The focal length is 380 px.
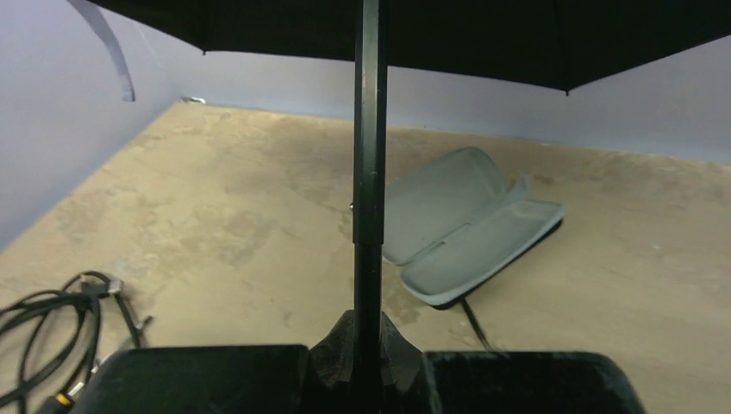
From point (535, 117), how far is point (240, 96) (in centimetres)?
52.1

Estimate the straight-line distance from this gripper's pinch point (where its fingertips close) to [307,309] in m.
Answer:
0.271

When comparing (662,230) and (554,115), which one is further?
(554,115)

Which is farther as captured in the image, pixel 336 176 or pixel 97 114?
pixel 97 114

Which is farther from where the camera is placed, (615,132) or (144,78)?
(144,78)

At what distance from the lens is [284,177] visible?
548 mm

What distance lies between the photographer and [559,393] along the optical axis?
0.032m

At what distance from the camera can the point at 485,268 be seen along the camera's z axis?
36.7 centimetres

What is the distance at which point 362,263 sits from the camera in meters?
0.090

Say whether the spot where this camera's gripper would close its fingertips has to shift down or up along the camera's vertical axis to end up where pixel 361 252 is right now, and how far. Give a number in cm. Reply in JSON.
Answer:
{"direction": "up", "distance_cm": 2.6}

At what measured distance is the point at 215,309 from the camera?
41.9cm

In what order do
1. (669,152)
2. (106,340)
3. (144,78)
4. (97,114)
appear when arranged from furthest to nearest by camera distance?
(144,78) → (97,114) → (669,152) → (106,340)

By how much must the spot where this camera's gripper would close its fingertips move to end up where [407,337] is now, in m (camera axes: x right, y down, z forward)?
(0.036, 0.086, 0.217)

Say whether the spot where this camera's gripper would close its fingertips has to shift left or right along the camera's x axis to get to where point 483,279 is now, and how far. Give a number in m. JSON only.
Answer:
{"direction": "right", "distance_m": 0.102}

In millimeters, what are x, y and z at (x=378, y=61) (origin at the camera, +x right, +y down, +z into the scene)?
(2, -34, 84)

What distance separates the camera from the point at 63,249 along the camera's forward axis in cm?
52.4

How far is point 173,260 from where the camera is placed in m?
0.478

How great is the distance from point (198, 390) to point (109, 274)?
0.547 m

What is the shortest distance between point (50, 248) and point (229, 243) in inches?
11.16

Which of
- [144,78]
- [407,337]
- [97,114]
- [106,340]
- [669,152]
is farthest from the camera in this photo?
[144,78]

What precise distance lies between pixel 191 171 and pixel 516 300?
1.675 ft

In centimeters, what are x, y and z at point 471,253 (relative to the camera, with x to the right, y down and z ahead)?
(10.6, 4.4, 40.1)

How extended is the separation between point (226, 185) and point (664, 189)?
57.0 centimetres

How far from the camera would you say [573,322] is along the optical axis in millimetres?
345

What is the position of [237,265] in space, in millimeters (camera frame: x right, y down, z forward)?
(-164, 65, 455)

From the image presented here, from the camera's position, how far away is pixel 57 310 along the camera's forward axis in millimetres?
449

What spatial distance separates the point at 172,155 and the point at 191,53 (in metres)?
0.200
